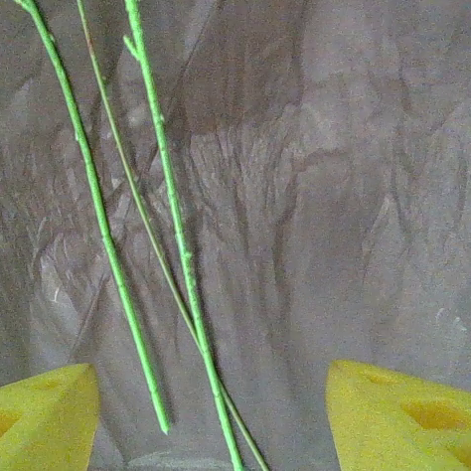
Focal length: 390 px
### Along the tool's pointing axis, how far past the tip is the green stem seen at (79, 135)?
19.1 cm.

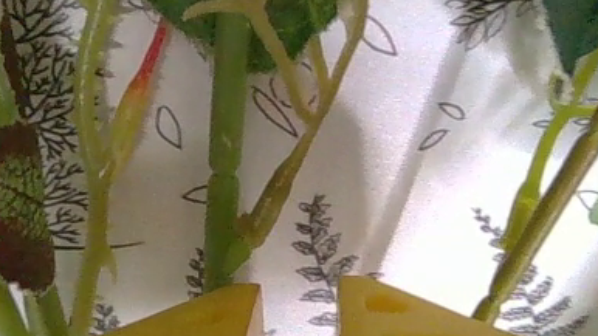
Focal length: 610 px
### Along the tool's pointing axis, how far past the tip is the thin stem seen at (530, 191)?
1.3 cm.

